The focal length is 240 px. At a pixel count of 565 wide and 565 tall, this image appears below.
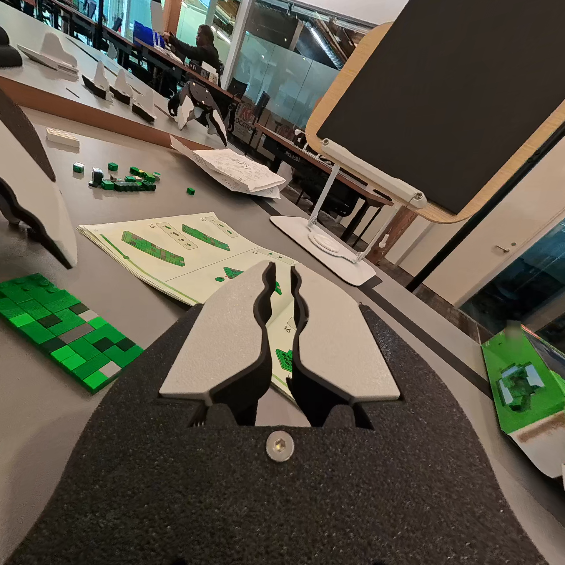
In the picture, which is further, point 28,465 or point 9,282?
point 9,282

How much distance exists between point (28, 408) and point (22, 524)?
46 mm

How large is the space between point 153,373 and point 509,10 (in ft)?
2.006

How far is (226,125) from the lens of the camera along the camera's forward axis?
3079 millimetres

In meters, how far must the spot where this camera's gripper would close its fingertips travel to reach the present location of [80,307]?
0.136

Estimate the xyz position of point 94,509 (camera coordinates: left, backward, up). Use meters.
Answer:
(0.033, -0.041, -0.039)

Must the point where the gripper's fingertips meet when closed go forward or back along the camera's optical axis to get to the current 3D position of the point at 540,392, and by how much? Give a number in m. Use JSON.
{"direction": "forward", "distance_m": 0.125}

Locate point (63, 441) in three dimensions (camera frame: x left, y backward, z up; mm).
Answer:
(101, -110, -74)

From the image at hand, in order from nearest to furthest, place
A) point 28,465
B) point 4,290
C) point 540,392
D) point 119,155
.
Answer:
point 28,465
point 4,290
point 540,392
point 119,155

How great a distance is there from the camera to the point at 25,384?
11.9cm

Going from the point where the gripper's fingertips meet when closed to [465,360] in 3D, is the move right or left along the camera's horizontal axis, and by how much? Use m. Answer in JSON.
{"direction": "right", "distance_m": 0.302}

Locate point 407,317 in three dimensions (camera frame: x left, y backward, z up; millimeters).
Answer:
(-219, -416, -61)

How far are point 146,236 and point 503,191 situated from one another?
151.8 centimetres

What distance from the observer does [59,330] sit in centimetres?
13.9

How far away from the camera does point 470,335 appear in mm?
2649

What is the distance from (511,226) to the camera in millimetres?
2818

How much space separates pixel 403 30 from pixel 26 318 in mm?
620

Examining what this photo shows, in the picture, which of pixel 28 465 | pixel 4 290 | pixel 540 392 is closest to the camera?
pixel 28 465

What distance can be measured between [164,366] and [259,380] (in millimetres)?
28

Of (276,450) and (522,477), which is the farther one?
(522,477)

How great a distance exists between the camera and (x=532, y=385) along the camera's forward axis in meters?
0.284

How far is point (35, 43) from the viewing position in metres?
0.586

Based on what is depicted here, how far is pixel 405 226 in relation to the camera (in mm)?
2291

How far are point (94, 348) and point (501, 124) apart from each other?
0.534 metres

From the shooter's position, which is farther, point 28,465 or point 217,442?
point 28,465

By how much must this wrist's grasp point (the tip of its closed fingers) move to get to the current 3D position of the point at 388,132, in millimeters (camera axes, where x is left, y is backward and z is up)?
(-177, -254, 242)

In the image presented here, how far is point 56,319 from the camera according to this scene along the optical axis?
0.143m
